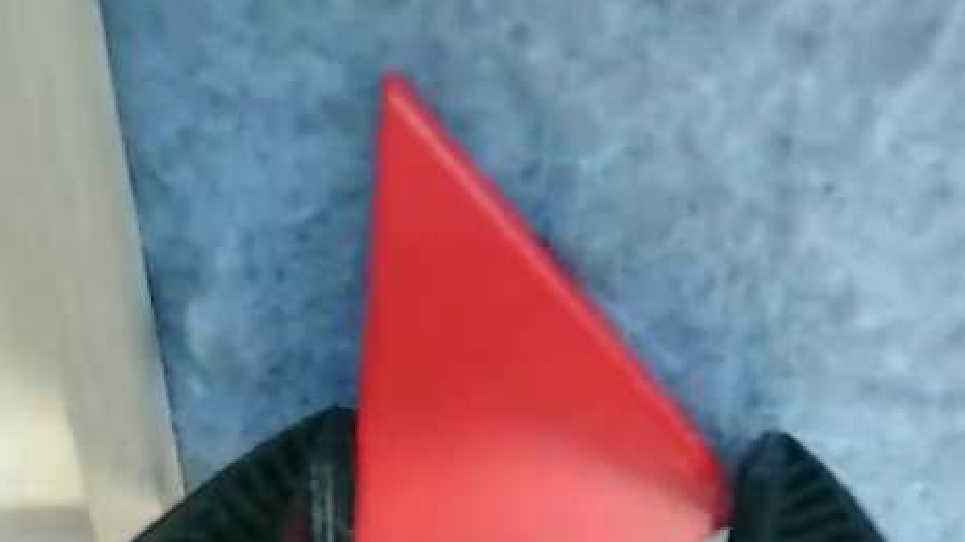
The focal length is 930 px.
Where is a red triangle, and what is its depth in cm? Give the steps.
Position in the image: (532, 480)
Endpoints: (360, 416), (702, 442)
Size in the image = √((702 − 360)² + (442 − 416)²) = 343 px
Actual size ≈ 4.0 cm
Distance from the camera = focal length × actual size / size in the image = 930 × 4.0 / 343 = 10.8 cm
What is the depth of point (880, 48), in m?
0.099
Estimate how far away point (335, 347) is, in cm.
11.5
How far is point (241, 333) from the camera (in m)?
0.114
